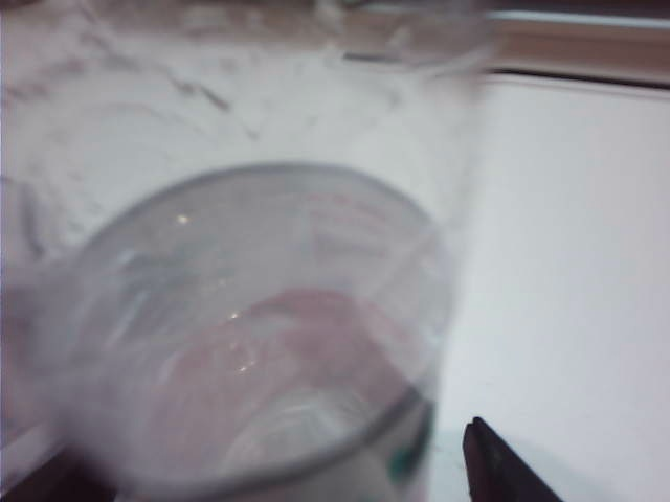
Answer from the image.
pixel column 599, row 212 camera distance:
267 millimeters.
pixel column 362, row 386 depth estimate:
206 millimeters.
which farther the bottle at column 251, row 314 vs pixel column 436, row 482:
The bottle at column 251, row 314.
closer to viewer pixel column 166, row 103 vs pixel column 172, row 176:
Pixel column 172, row 176.
lens-to-pixel column 393, row 163 distance:
317 millimeters.
pixel column 265, row 149 depth estimate:
349 millimeters.
estimated 3D distance, pixel column 599, row 212 to the bottle at column 251, row 314:
198 millimeters.
